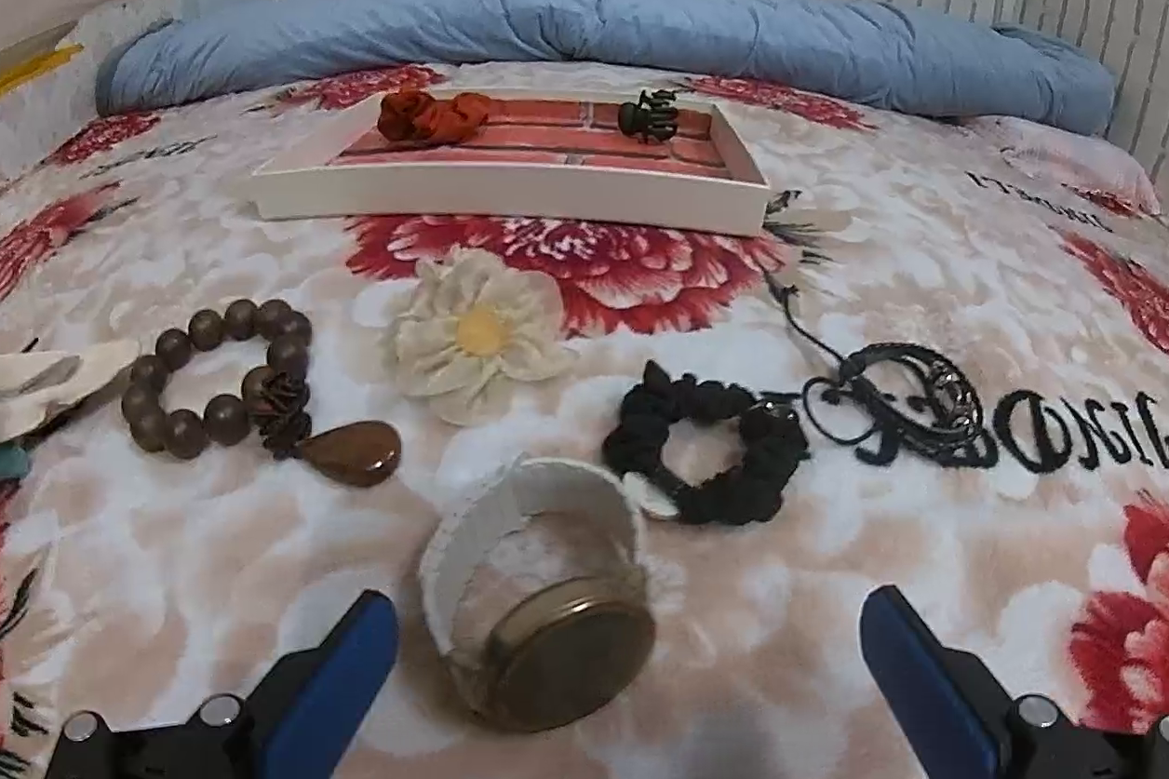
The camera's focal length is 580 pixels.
Question: Do you know how wide the black scrunchie at (741, 495) is (cm)?
Answer: 6.0 cm

Question: Does the orange scrunchie at (415, 117) or the watch at (575, 642) sit farther from the camera?
Answer: The orange scrunchie

